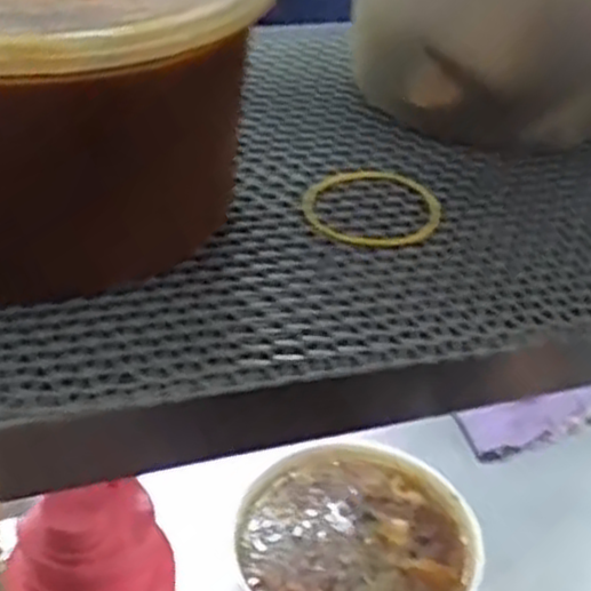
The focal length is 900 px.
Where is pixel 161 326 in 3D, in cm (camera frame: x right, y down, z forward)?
(-3.9, 0.9, 26.8)

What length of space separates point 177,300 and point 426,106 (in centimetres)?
15.0

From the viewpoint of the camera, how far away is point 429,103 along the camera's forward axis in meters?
0.37

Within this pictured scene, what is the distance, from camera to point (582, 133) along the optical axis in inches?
14.74

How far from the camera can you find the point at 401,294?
286 millimetres

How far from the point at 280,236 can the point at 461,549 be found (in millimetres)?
410

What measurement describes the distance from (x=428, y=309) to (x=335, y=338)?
0.109 feet

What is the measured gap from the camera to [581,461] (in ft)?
3.14

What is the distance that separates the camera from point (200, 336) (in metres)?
0.27

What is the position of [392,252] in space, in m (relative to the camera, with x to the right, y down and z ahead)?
(0.033, -0.015, 0.306)

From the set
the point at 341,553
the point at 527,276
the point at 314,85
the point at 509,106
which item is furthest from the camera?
the point at 341,553

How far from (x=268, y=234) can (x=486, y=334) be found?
8.4 cm

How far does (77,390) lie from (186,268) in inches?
2.52

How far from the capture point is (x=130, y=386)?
9.70 inches

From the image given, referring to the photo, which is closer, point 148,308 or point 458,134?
point 148,308

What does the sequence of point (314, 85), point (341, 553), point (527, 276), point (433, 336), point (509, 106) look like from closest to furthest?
point (433, 336), point (527, 276), point (509, 106), point (314, 85), point (341, 553)

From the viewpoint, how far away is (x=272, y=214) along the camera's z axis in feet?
1.06

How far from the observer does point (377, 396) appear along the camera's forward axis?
0.26 meters

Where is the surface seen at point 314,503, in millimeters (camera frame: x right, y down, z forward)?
(15, 155, 669)

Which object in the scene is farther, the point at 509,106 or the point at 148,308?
the point at 509,106

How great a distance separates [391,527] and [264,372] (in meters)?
0.44

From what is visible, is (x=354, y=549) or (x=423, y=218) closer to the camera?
(x=423, y=218)

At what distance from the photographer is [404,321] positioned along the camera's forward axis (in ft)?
0.90
